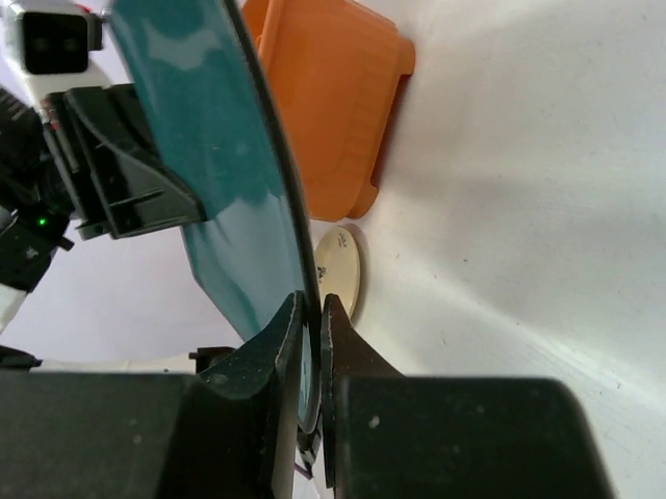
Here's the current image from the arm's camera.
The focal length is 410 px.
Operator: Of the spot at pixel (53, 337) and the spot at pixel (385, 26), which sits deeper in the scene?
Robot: The spot at pixel (53, 337)
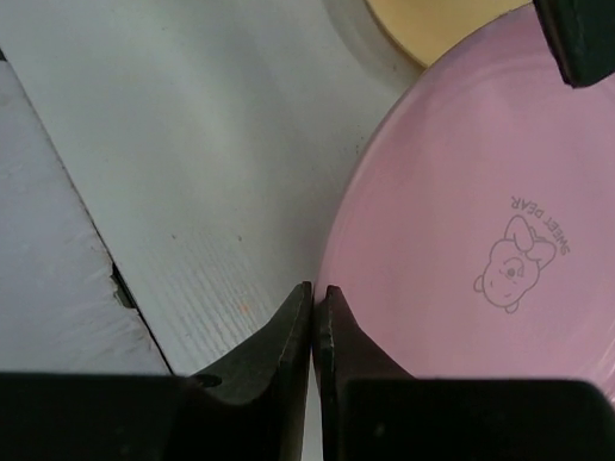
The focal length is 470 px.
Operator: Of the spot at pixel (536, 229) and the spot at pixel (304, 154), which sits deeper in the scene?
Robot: The spot at pixel (304, 154)
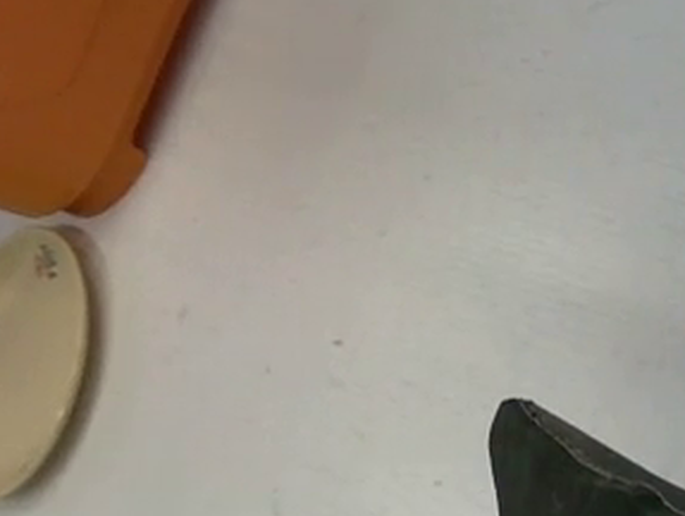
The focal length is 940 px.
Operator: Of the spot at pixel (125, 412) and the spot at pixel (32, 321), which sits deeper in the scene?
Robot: The spot at pixel (32, 321)
